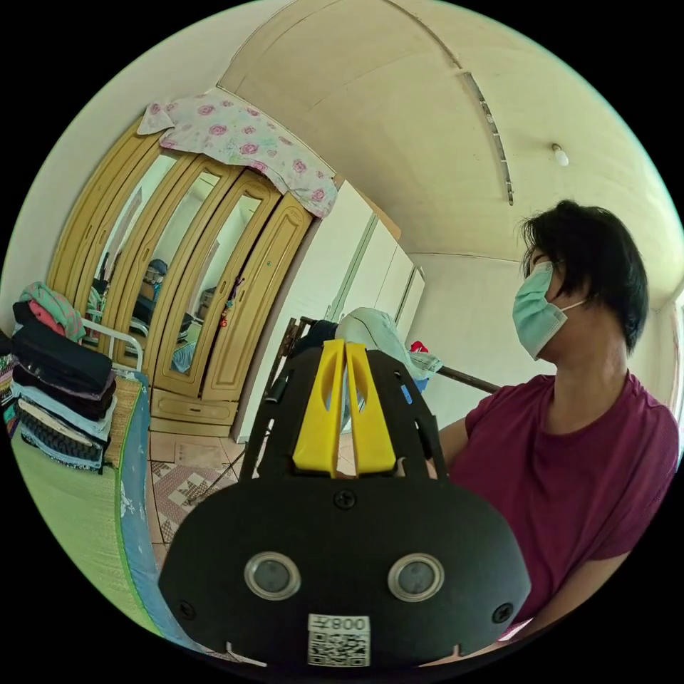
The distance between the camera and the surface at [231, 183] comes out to 4 feet.
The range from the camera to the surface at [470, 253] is 11 feet.
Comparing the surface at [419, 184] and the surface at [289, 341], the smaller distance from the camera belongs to the surface at [289, 341].
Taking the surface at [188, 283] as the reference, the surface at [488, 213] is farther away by 3 feet.
